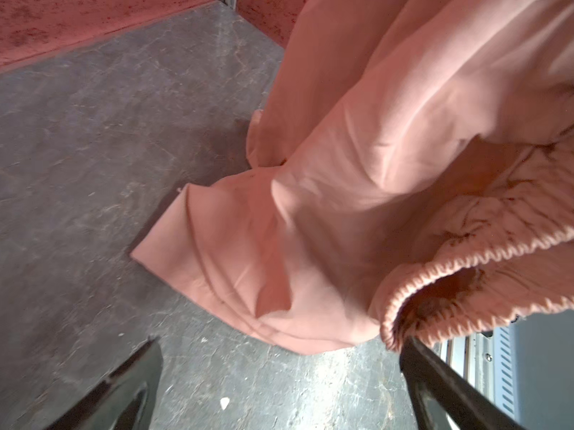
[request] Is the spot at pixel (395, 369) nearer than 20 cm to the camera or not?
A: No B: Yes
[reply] A
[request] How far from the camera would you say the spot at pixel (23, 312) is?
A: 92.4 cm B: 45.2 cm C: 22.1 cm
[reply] C
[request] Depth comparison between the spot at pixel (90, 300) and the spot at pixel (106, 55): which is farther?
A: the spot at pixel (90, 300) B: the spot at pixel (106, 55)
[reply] B
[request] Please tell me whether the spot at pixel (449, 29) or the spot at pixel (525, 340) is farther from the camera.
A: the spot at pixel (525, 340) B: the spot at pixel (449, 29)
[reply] A
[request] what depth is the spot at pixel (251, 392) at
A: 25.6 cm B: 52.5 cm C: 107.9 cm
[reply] A
